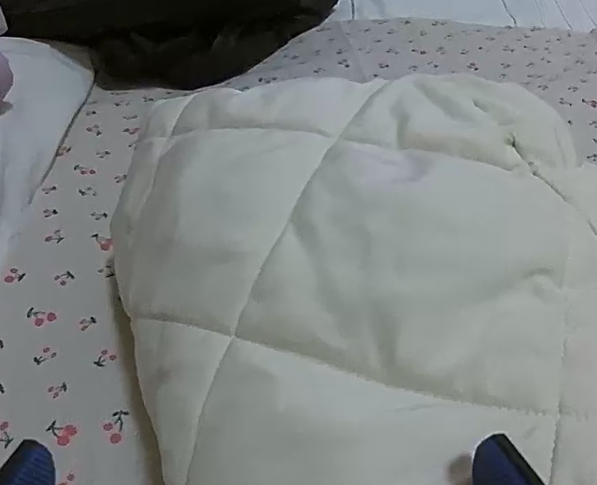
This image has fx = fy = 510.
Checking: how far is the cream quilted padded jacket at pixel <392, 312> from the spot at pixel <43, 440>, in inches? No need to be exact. ~7 in
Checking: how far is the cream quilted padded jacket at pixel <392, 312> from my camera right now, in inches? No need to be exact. ~5 in
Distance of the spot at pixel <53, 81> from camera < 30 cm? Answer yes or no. No
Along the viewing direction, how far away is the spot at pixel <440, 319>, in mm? ~135 mm
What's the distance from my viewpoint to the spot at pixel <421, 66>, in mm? ~549 mm
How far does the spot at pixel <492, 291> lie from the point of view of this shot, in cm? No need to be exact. ~14 cm
